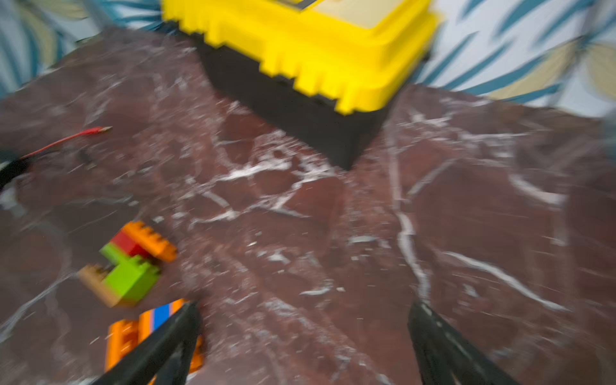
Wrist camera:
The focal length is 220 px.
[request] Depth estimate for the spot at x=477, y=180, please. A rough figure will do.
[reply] 33 cm
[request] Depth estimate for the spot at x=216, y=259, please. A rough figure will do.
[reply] 28 cm
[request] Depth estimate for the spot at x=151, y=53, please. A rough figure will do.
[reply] 52 cm
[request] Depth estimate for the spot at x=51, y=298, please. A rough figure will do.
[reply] 26 cm
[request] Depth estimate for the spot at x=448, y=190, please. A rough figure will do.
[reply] 32 cm
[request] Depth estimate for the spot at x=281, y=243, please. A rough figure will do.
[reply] 29 cm
